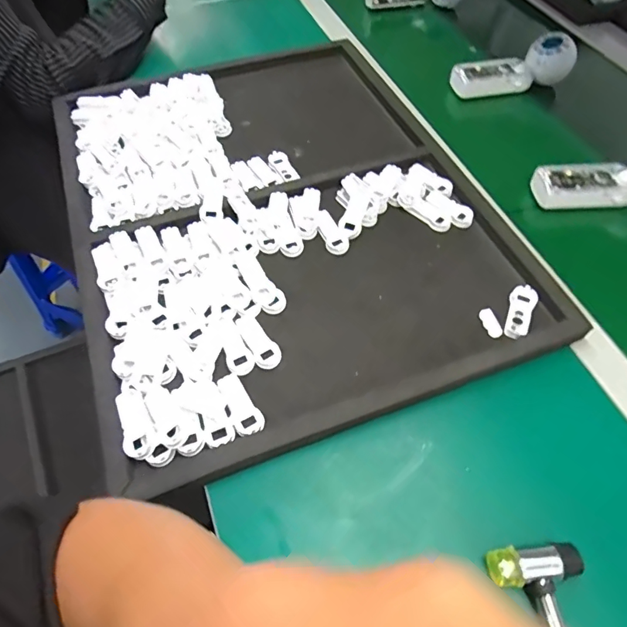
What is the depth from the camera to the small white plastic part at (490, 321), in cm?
43.6
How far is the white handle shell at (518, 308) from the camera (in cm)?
44.0
